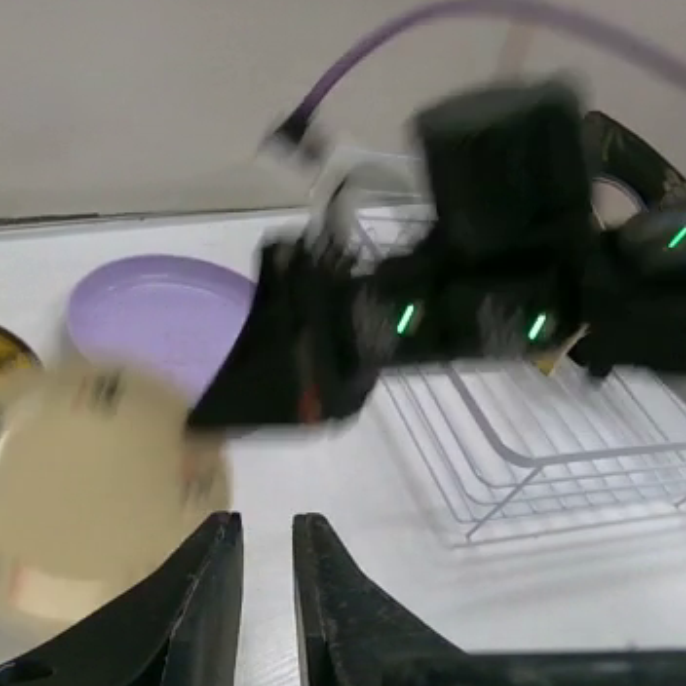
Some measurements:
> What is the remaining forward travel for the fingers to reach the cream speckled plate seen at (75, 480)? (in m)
About 0.153 m along the axis.
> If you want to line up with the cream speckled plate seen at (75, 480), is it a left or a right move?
Left for the cream speckled plate seen at (75, 480).
